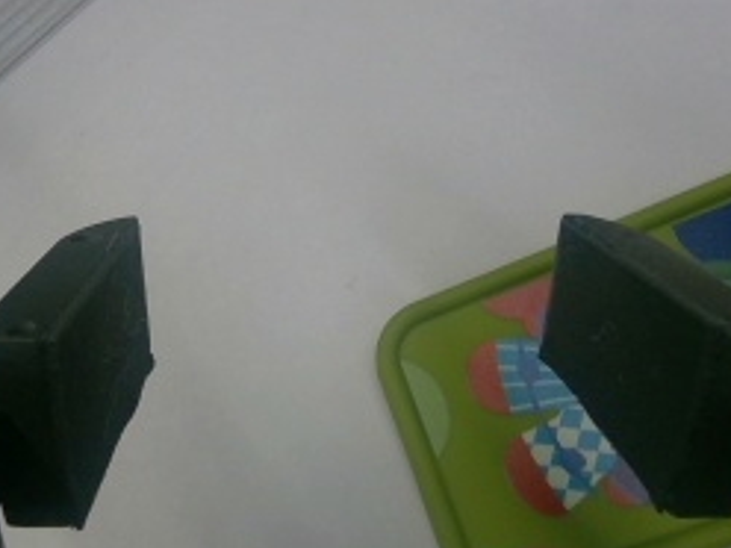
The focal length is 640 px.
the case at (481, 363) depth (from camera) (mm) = 164
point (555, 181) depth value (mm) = 189
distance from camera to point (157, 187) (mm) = 221
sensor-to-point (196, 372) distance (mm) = 189
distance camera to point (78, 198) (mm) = 228
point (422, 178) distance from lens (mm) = 199
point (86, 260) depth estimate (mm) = 85
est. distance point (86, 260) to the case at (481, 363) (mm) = 107
